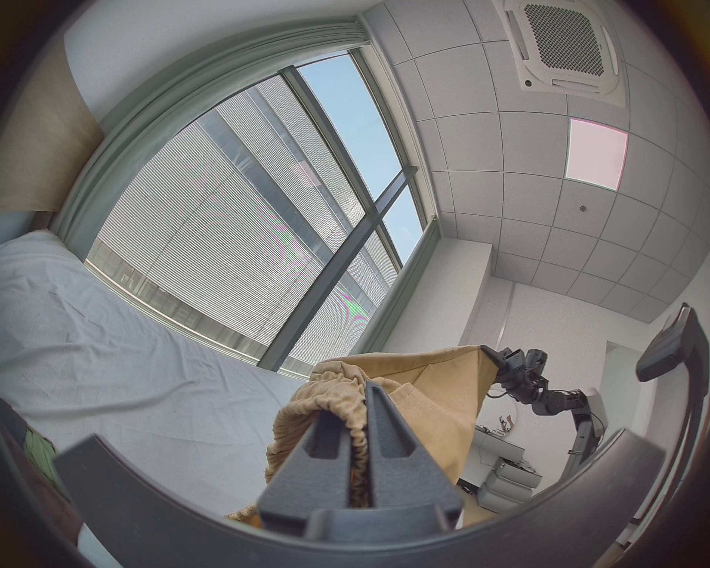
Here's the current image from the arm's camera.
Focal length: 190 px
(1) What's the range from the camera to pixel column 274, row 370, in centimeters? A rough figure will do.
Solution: 130
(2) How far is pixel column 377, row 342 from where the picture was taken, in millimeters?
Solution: 2067
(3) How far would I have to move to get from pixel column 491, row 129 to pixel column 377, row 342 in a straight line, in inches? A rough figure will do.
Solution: 96
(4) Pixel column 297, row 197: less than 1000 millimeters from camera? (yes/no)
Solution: No
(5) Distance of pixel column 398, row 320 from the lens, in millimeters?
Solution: 2315
